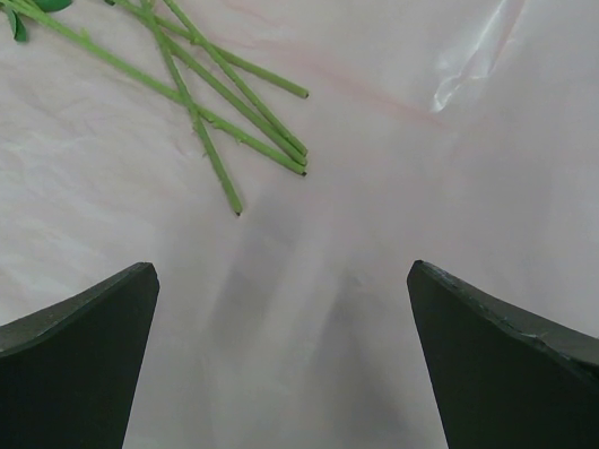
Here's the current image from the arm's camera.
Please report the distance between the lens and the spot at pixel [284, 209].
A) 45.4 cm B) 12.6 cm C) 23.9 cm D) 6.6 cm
C)

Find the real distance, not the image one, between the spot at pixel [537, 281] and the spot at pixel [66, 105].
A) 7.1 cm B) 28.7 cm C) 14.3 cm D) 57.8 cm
B)

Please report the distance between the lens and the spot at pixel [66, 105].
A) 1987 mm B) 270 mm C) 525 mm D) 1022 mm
B)

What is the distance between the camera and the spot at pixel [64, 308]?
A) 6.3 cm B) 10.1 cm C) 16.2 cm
B)

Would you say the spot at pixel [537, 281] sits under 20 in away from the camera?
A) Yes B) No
A)

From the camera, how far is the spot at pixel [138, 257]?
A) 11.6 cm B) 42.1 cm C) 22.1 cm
C)

